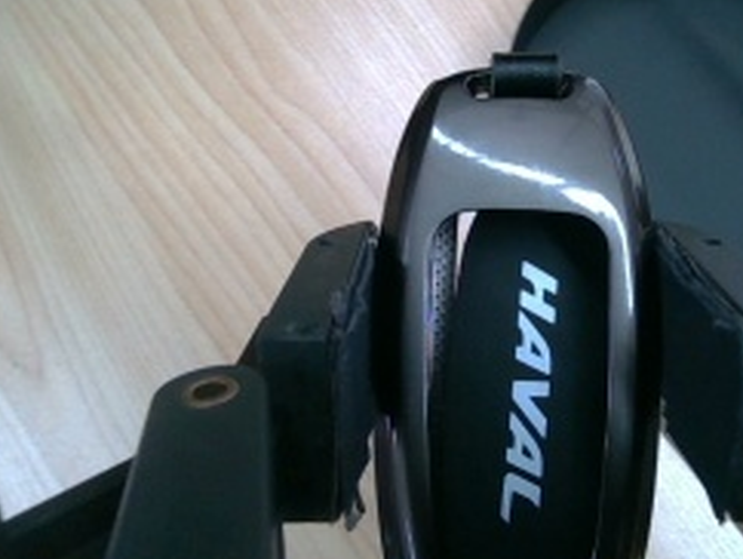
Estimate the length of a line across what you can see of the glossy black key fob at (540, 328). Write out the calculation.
True size ~ 3.3 cm
Edge pixels: (379, 328), (643, 328)
Size in the image = 643 - 379 = 264 px
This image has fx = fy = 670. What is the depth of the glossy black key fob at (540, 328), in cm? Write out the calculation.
Depth = focal length * true size / size in the image = 670 * 3.3 / 264 = 8.4 cm
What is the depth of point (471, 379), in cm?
8.3
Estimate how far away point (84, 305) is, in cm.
23.4
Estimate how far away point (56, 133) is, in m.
0.252
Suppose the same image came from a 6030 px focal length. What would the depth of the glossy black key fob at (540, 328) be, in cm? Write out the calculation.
Depth = focal length * true size / size in the image = 6030 * 3.3 / 264 = 75.4 cm
